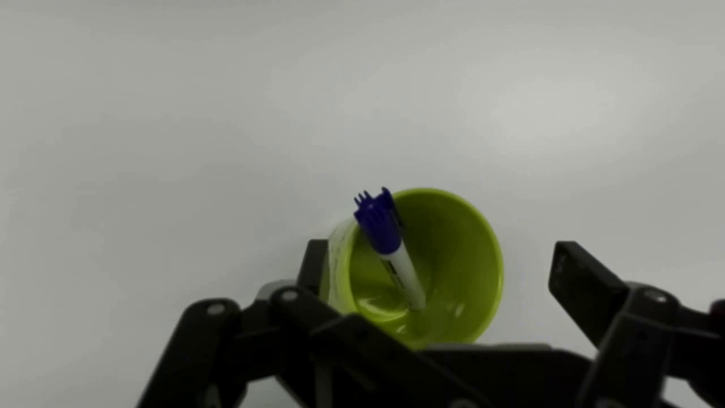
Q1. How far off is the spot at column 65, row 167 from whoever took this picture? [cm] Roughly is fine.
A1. Roughly 26 cm

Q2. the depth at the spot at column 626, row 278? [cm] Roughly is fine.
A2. Roughly 34 cm

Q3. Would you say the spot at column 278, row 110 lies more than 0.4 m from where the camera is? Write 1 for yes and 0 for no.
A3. 0

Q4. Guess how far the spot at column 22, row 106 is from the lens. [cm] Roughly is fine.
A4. Roughly 25 cm

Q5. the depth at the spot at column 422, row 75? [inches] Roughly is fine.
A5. Roughly 13 in

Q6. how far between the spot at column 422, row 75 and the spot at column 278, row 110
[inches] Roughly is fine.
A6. Roughly 5 in

